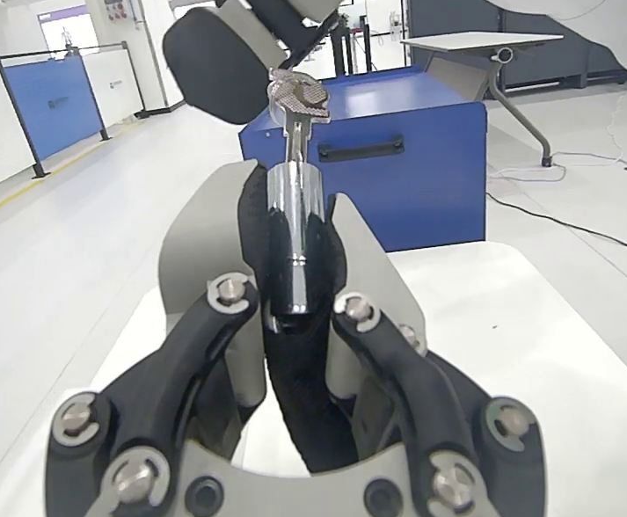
What's the depth of point (134, 309) in this frame, in centimetres? Roughly is fine. Format: JSON
Answer:
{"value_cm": 174}
What's the z-distance of point (455, 304) from the camera, in centimetres? Roughly is fine. Format: JSON
Answer:
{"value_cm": 57}
What's the front-to-back distance from point (84, 310) to point (25, 79), relative to the camera, in centimetres? Roughly is fine. Format: JSON
Answer:
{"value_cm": 192}
Can you tell how far point (611, 98) is from the camera, in centimetres? Roughly is fine. Format: JSON
Answer:
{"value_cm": 349}
How far into the scene is point (229, 395), counting from the camera, in centimetres? Roughly is fine. Format: JSON
Answer:
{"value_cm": 9}
